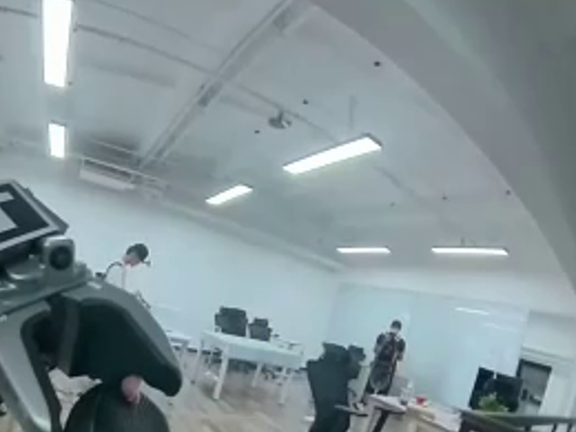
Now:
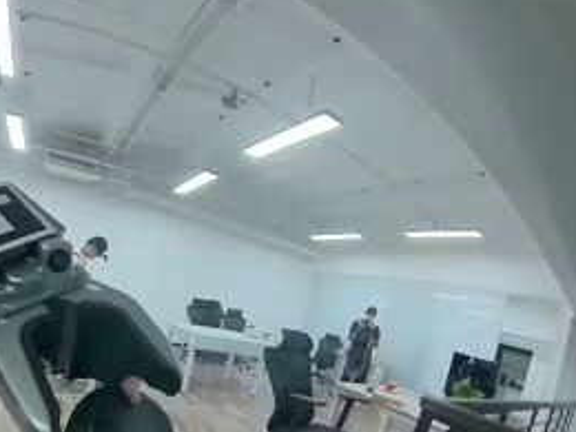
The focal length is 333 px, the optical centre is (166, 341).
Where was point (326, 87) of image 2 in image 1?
[365, 109]
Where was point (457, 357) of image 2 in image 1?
[482, 372]
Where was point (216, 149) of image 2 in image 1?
[250, 163]
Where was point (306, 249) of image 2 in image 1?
[332, 261]
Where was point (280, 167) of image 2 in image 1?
[312, 182]
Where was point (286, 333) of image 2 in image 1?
[326, 346]
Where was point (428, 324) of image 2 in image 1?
[450, 338]
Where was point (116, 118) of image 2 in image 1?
[154, 129]
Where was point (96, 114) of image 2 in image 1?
[135, 124]
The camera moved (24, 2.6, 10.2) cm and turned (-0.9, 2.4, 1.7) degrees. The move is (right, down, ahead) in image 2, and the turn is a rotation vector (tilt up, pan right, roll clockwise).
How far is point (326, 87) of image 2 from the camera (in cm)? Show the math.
Same point in image 1: (365, 109)
Lens distortion: too large to triangulate
Depth by eye ≈ 249.1 cm
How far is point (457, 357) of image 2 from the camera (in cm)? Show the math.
Same point in image 1: (482, 372)
Lens distortion: too large to triangulate
Depth by eye ≈ 253.7 cm
